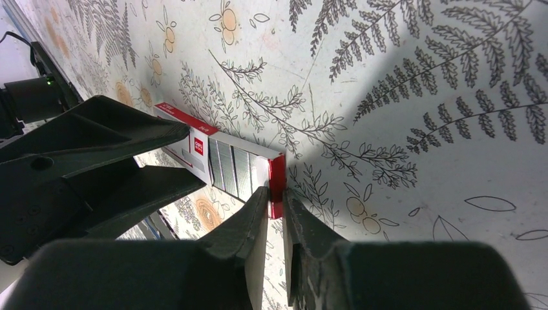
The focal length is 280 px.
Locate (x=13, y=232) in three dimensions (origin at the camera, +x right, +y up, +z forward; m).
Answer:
(-0.154, -0.043, 0.161)

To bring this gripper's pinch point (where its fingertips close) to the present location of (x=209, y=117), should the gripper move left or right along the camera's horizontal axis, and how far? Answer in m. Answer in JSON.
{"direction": "left", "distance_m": 0.042}

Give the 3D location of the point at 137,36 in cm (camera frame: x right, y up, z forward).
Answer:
(-10.2, 9.0, 20.4)

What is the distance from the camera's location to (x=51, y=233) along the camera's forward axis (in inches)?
7.03

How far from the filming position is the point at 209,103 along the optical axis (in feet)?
0.566

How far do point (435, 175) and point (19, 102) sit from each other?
1.706 feet

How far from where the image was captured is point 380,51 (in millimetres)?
91

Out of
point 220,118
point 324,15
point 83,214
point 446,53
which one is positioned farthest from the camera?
point 83,214

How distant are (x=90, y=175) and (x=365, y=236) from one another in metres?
0.185

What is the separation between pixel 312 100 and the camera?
11.8 cm

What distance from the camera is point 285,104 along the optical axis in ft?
0.422

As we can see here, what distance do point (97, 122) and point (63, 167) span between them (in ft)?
0.163

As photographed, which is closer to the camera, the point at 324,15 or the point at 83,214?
the point at 324,15

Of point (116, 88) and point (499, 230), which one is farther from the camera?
point (116, 88)

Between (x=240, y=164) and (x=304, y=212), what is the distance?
2.54 inches

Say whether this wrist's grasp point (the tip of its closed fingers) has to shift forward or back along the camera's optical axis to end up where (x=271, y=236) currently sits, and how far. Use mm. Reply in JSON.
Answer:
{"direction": "forward", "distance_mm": 33}

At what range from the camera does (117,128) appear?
0.616 ft

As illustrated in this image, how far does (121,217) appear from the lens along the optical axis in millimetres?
186

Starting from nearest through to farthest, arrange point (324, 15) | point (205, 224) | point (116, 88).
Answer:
point (324, 15) → point (205, 224) → point (116, 88)

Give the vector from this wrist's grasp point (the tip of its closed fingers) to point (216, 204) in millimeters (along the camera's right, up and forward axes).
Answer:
(-46, -18, 71)

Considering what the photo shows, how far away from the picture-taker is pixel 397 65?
0.089 m

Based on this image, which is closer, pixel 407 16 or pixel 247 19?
pixel 407 16

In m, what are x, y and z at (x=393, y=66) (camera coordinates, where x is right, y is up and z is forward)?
(0.038, 0.030, 0.090)

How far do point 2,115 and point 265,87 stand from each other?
1.453ft

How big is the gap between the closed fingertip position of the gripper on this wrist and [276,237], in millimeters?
44

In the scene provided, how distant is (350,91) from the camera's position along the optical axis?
0.104 metres

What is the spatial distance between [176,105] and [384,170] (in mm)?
157
